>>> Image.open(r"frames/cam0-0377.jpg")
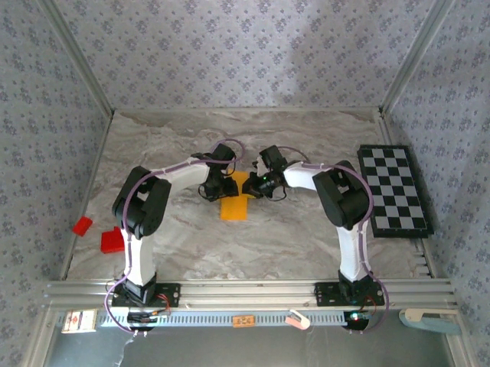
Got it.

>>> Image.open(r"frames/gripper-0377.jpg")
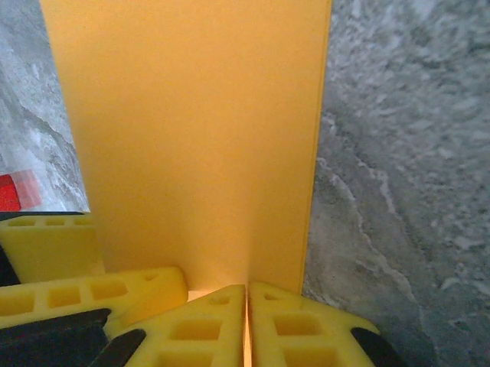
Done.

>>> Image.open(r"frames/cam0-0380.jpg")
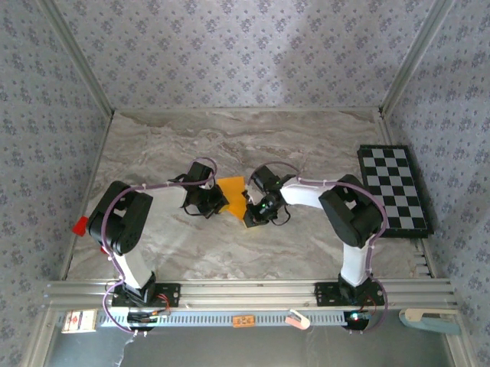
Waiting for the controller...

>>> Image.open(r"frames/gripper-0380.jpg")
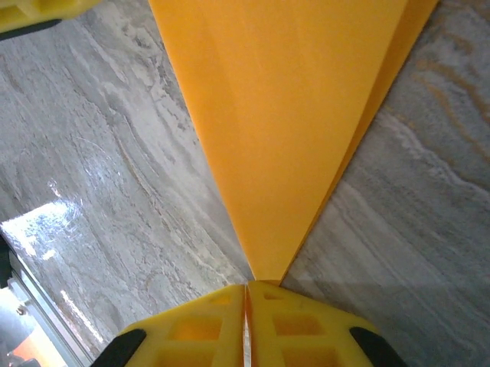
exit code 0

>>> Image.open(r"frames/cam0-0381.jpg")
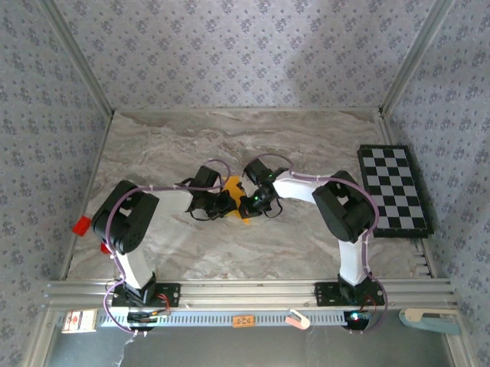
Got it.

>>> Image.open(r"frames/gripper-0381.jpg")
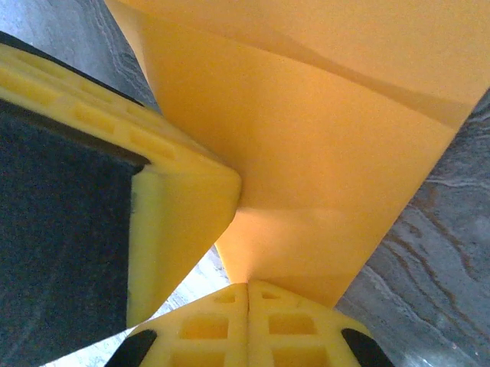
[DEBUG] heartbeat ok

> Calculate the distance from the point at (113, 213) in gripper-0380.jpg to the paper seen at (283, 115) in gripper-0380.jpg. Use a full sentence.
The direct distance between the point at (113, 213) in gripper-0380.jpg and the paper seen at (283, 115) in gripper-0380.jpg works out to 9.4 cm.
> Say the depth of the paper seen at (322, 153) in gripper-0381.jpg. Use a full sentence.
The distance from the camera to the paper seen at (322, 153) in gripper-0381.jpg is 6.7 cm.
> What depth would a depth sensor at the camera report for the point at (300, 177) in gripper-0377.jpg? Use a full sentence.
The point at (300, 177) in gripper-0377.jpg appears at a camera distance of 6.7 cm.
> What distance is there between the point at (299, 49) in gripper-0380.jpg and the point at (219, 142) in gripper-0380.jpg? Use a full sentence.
The straight-line distance between the point at (299, 49) in gripper-0380.jpg and the point at (219, 142) in gripper-0380.jpg is 3.2 cm.
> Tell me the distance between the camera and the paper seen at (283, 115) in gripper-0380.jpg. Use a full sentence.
The paper seen at (283, 115) in gripper-0380.jpg has a depth from the camera of 6.8 cm.
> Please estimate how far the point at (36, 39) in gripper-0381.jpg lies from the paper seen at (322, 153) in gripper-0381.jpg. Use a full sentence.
Measured in 3D, the distance from the point at (36, 39) in gripper-0381.jpg to the paper seen at (322, 153) in gripper-0381.jpg is 12.2 cm.
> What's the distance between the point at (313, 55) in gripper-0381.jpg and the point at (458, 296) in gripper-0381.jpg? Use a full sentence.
The Euclidean distance from the point at (313, 55) in gripper-0381.jpg to the point at (458, 296) in gripper-0381.jpg measures 6.0 cm.
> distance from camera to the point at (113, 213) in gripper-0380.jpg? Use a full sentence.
The camera is separated from the point at (113, 213) in gripper-0380.jpg by 12.9 cm.
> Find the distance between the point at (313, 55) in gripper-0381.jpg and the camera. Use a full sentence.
Measured from the camera, the point at (313, 55) in gripper-0381.jpg is 6.4 cm away.
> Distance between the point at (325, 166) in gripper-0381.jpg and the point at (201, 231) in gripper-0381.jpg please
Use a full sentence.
The straight-line distance between the point at (325, 166) in gripper-0381.jpg and the point at (201, 231) in gripper-0381.jpg is 3.2 cm.
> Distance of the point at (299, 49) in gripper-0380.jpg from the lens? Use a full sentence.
The camera is separated from the point at (299, 49) in gripper-0380.jpg by 6.1 cm.
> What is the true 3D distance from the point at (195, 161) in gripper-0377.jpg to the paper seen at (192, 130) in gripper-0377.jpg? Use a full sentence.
Measured in 3D, the distance from the point at (195, 161) in gripper-0377.jpg to the paper seen at (192, 130) in gripper-0377.jpg is 0.9 cm.
